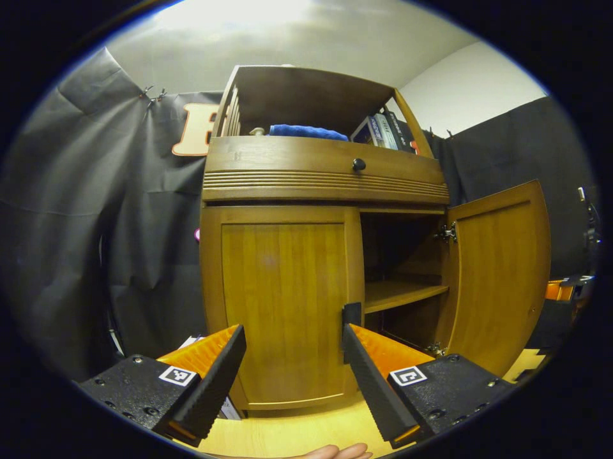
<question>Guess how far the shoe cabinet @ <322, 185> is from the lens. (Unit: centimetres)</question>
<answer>around 34.8 centimetres</answer>
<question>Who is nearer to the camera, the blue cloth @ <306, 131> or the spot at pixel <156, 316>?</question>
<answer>the blue cloth @ <306, 131></answer>
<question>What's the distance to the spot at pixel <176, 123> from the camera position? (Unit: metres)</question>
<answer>around 0.684 metres</answer>
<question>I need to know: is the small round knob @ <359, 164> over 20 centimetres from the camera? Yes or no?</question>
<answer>yes</answer>
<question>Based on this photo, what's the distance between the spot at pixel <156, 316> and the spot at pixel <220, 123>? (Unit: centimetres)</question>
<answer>around 71.6 centimetres</answer>
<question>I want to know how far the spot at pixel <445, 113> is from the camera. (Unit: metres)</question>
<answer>around 1.144 metres</answer>
